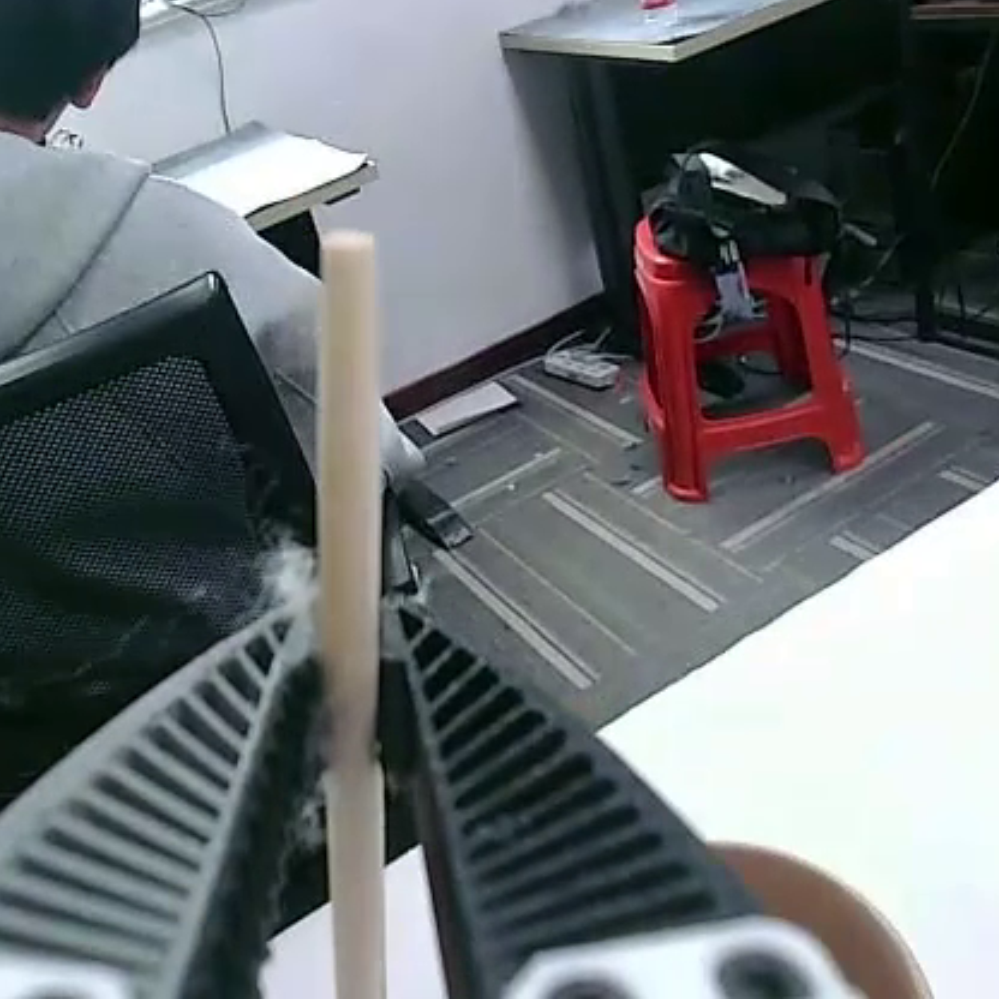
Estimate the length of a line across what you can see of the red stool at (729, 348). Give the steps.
True span ≈ 29.5 cm
Opposite edges: (648, 366), (826, 327)
Apparent span = √((826 − 648)² + (366 − 327)²) = 182 px
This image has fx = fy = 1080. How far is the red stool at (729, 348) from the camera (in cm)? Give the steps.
Distance from the camera = focal length × true span / apparent span = 1080 × 29.5 / 182 = 175.1 cm
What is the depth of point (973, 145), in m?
2.104
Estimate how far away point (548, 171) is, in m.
2.460
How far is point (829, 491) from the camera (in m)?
1.863
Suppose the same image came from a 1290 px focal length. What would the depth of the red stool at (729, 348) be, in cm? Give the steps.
Distance from the camera = focal length × true span / apparent span = 1290 × 29.5 / 182 = 209.1 cm
